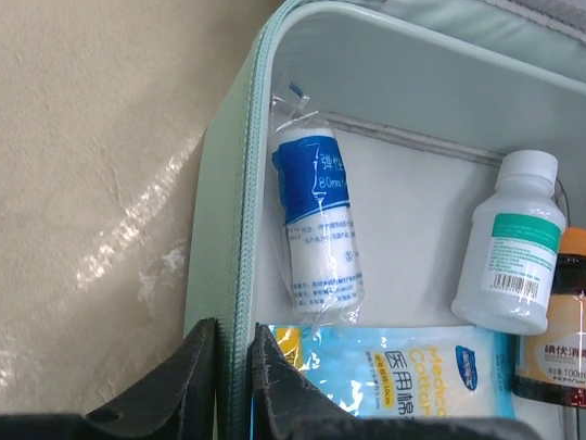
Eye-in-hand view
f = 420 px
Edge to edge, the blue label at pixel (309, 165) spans 31 millimetres.
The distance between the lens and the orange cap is 237 millimetres.
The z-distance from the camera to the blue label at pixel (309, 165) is 190 millimetres.
